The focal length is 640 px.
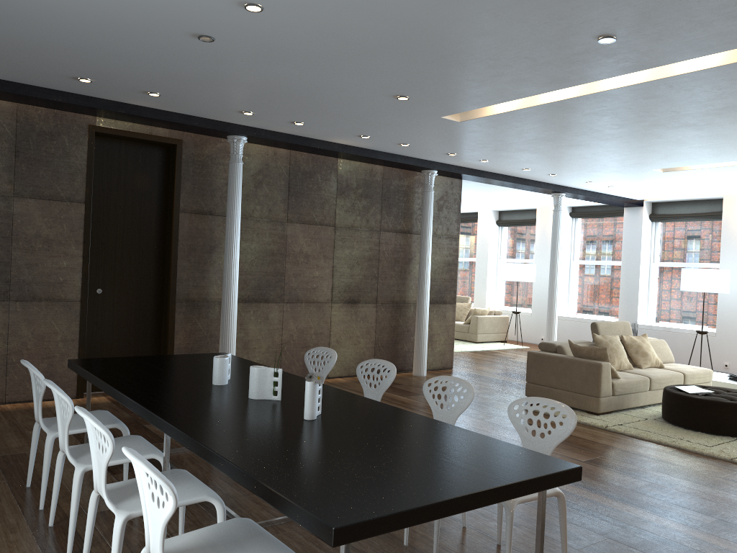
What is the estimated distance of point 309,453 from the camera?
2.55 meters

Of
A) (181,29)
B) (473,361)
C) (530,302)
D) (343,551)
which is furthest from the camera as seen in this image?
(530,302)

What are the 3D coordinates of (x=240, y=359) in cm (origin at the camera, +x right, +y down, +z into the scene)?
(-99, 64, 491)

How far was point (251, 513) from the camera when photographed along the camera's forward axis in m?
3.78

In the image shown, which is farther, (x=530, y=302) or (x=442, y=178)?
(x=530, y=302)

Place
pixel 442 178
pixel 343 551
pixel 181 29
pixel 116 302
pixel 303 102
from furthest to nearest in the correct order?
pixel 442 178 → pixel 116 302 → pixel 303 102 → pixel 181 29 → pixel 343 551

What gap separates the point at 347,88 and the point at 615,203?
7.91 metres

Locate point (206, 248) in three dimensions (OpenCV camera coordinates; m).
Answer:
(-1.86, -0.33, 7.32)

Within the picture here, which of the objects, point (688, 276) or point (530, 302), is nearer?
point (688, 276)

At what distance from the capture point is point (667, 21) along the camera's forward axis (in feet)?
12.2

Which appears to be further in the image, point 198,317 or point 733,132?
point 198,317

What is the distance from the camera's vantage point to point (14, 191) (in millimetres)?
6136

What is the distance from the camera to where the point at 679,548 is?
3.57 m

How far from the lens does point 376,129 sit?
6950 mm

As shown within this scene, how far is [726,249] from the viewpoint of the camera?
10819 millimetres

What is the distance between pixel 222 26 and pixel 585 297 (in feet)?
35.9

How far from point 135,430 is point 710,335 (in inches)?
379

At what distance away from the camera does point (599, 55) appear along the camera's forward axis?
4335 mm

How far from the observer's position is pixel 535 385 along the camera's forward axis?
7.50 m

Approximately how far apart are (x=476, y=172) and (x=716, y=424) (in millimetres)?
4652

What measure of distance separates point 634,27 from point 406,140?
12.6ft

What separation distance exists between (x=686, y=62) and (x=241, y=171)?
15.1ft

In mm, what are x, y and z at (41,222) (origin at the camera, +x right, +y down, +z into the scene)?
(-3221, -528, 6285)
